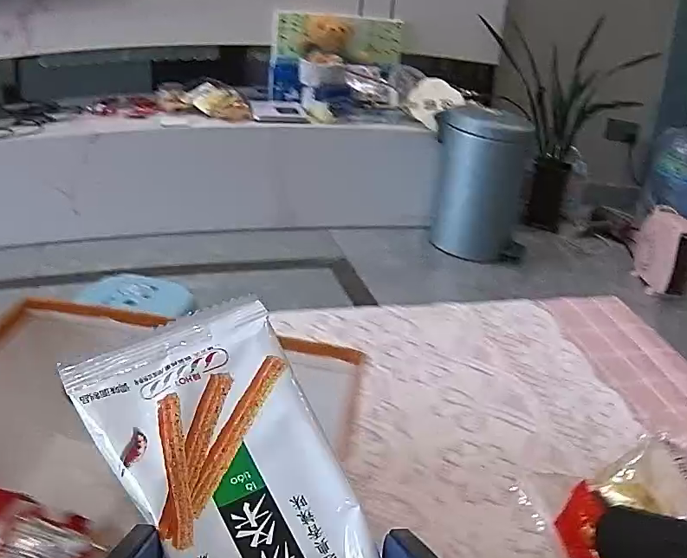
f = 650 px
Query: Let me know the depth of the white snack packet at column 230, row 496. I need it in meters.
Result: 0.147 m.
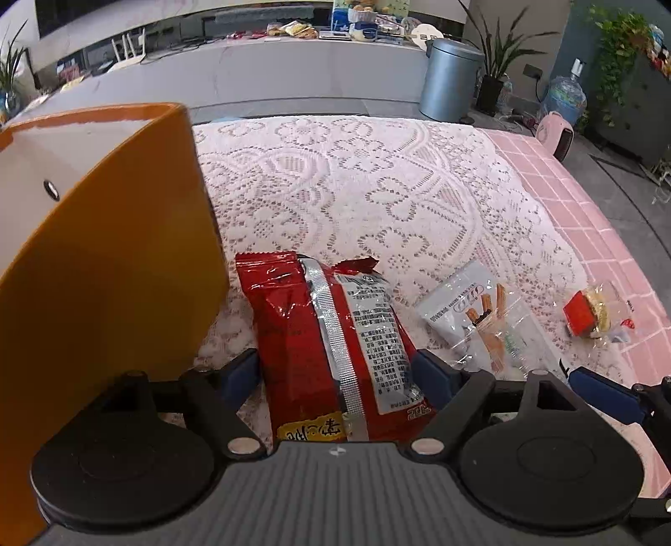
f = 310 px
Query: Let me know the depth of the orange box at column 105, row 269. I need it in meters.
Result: 0.080 m.
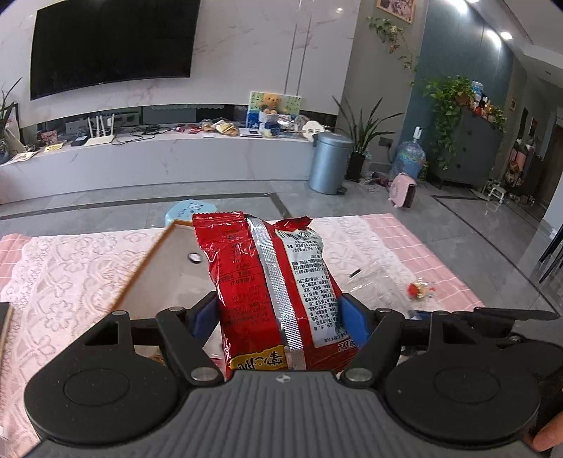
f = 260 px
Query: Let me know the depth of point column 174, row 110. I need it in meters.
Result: 1.578 m.
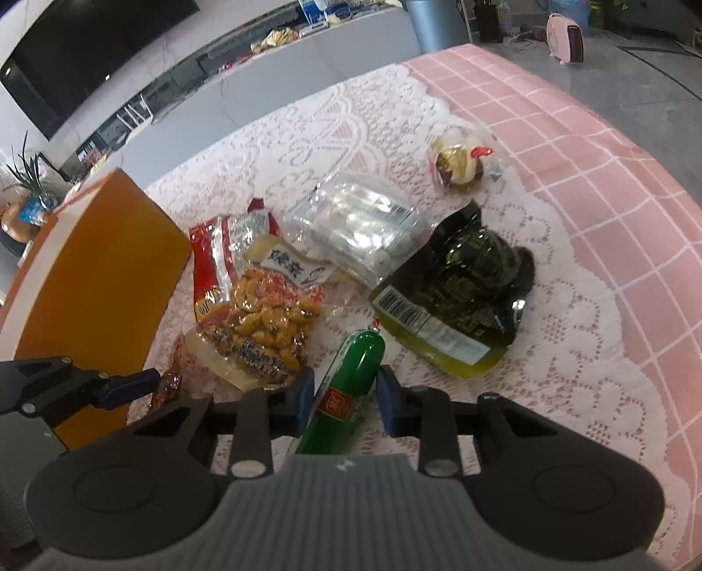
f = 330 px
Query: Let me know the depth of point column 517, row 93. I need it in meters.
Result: 0.263 m.
